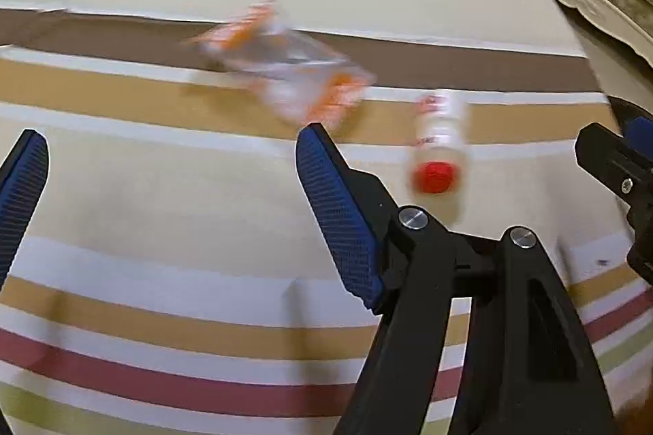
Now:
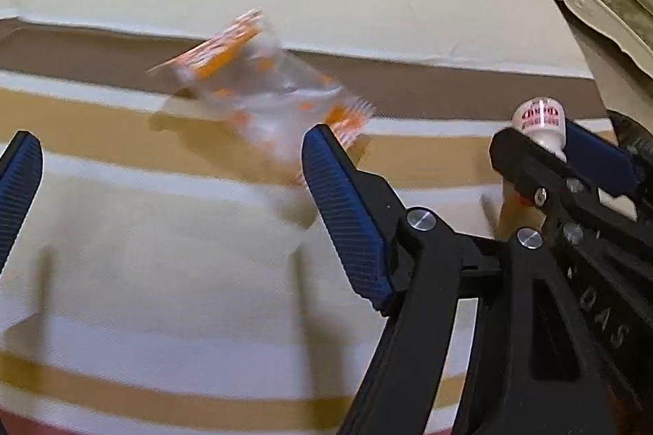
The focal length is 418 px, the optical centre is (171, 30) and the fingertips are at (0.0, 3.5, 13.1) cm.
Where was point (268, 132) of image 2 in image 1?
[285, 96]
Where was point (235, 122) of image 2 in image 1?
[255, 89]
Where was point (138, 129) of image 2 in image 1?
[169, 97]
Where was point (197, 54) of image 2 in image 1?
[219, 33]
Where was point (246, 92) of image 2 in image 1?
[263, 63]
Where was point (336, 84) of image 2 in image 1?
[342, 57]
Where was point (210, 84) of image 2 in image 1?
[231, 58]
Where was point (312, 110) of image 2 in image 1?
[323, 77]
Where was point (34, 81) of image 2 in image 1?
[79, 60]
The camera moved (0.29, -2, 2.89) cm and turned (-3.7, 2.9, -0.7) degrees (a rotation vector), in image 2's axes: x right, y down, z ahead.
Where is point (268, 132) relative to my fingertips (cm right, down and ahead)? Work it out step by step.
Same point in image 1: (285, 96)
Lens distortion: small
Corrected for the turn = (285, 96) rotated by (3.7, -2.9, 0.7) degrees = (261, 69)
Disparity in y = 69 - 132 = -63 px
Pixels from centre = 69 - 30 = 39 px
Depth = (focal length * move down - pixels from centre * move ahead) / disparity = (418 * (-2) - 39 * 2.89) / (-63) = (-836 - 112.71) / (-63) = -948.71 / (-63) = 15.1 cm
Right of the camera ~ 3.7 cm
Down from the camera ~ 3.8 cm
From the fingertips = (right, down, depth) - fingertips = (3.7, 3.8, 15.1) - (0.0, 3.5, 13.1) = (3.7, 0.3, 2.0) cm
Between the fingers? no
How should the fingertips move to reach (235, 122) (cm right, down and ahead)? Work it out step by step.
Same point in image 1: (255, 89)
Lens distortion: small
Corrected for the turn = (255, 89) rotated by (3.7, -2.9, 0.7) degrees = (232, 62)
Disparity in y = 62 - 122 = -60 px
Pixels from centre = 62 - 30 = 32 px
Depth = (focal length * move down - pixels from centre * move ahead) / disparity = (418 * (-2) - 32 * 2.89) / (-60) = (-836 - 92.48) / (-60) = -928.48 / (-60) = 15.5 cm
Right of the camera ~ 2.5 cm
Down from the camera ~ 3.5 cm
From the fingertips = (right, down, depth) - fingertips = (2.5, 3.5, 15.5) - (0.0, 3.5, 13.1) = (2.5, 0.0, 2.4) cm
Between the fingers? no
